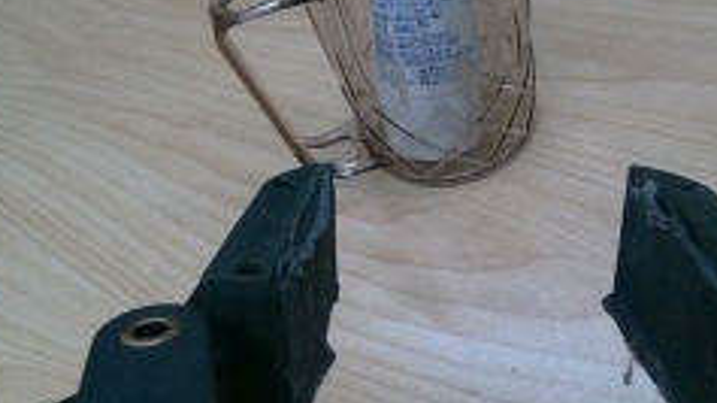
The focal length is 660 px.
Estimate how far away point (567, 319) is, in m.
0.20
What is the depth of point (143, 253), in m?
0.26
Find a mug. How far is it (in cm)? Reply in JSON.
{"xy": [437, 89], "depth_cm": 21.6}
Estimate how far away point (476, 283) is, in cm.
21.9
